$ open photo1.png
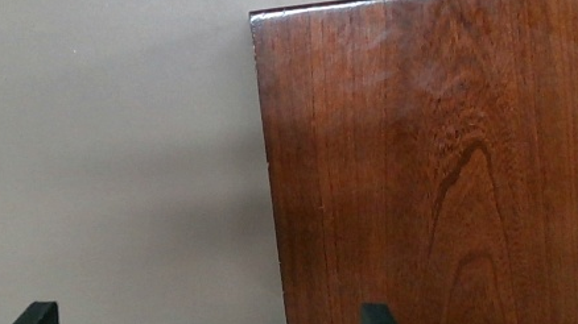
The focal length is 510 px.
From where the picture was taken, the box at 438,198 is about 15 in away.
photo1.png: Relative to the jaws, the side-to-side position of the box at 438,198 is 6 in to the right.
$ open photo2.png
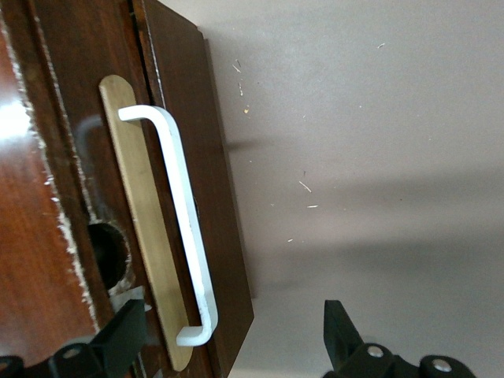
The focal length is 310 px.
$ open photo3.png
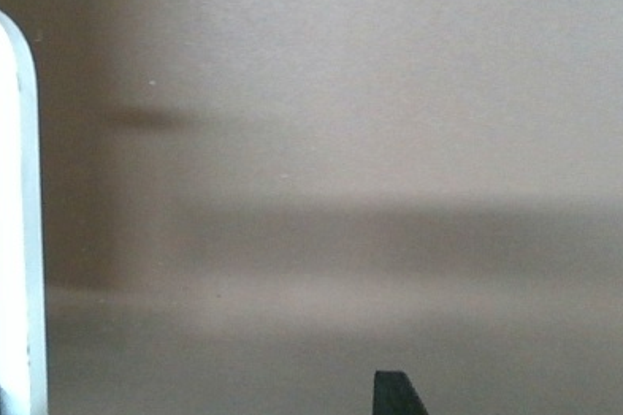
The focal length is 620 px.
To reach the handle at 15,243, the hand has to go left.
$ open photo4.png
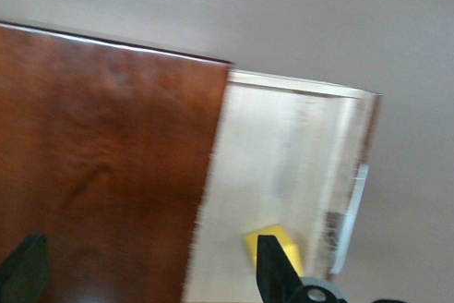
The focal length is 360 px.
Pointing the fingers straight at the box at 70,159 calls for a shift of 3 in to the left and 0 in up.
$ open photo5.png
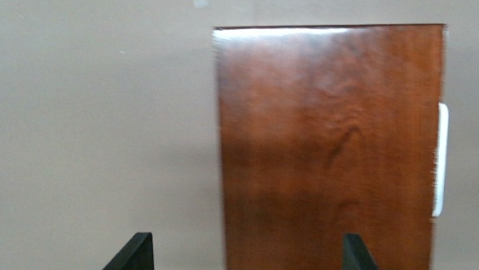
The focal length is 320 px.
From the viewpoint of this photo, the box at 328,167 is 15 in away.
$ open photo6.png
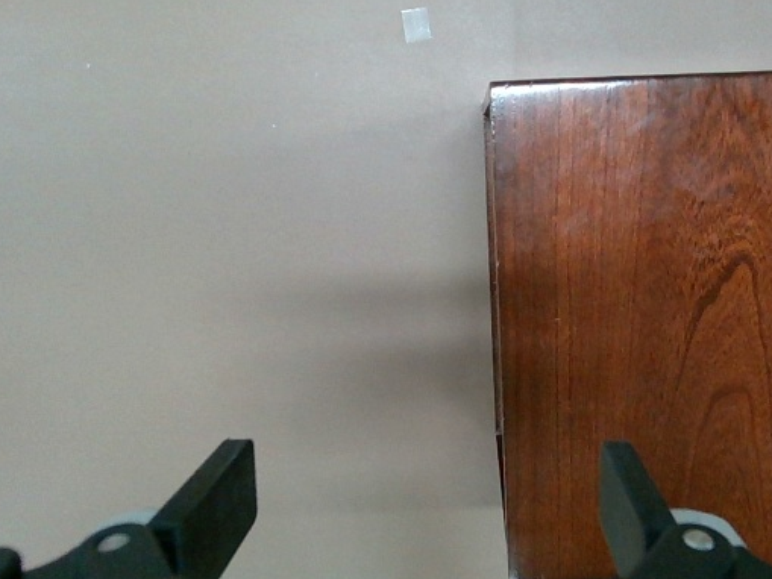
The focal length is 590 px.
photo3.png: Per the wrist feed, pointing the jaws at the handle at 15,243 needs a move up.
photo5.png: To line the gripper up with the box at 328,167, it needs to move 3 in to the right.
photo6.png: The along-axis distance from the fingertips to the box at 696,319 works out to 8 in.
